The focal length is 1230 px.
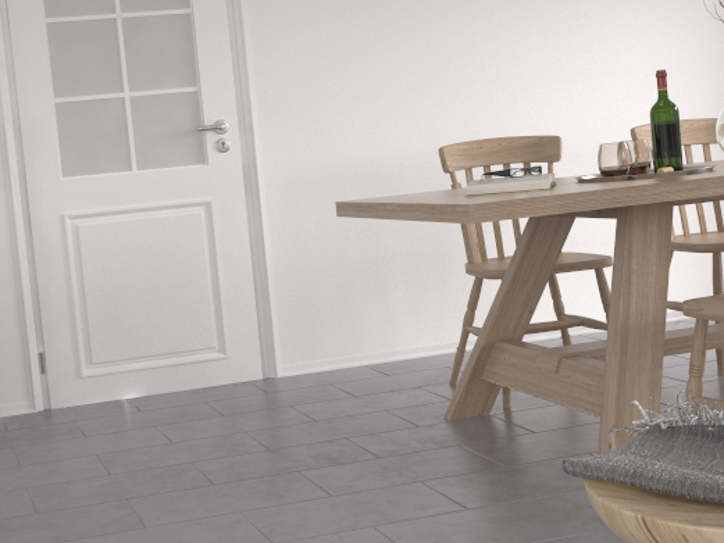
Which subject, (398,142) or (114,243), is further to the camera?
(398,142)

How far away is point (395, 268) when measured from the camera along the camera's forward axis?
5.28 m

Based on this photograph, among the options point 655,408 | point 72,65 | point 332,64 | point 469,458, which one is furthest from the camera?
point 332,64

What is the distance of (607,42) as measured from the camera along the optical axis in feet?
18.2

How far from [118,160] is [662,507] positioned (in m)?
3.74

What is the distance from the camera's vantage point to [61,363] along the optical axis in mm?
4821

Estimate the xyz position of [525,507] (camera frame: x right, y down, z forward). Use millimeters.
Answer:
(394, 573, 3072)

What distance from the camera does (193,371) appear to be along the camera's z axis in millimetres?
5011

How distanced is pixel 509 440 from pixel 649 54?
2533mm

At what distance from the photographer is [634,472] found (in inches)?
59.5

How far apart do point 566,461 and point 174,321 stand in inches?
139

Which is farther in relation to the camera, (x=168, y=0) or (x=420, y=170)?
(x=420, y=170)

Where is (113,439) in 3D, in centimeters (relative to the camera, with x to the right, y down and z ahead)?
(-85, 58, 418)

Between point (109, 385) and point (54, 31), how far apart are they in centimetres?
143

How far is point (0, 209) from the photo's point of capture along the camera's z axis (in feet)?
15.4

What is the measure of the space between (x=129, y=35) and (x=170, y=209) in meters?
0.72

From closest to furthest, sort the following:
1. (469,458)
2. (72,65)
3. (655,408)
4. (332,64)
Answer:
(655,408)
(469,458)
(72,65)
(332,64)

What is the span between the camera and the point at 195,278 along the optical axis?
4.98 meters

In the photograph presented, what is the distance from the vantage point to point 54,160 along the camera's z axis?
15.6 feet

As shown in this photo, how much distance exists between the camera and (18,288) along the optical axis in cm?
474

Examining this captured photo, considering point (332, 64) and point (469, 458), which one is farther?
point (332, 64)

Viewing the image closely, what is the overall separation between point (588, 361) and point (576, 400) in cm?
12

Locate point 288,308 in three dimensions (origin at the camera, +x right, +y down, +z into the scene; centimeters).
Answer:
(-31, 16, 513)
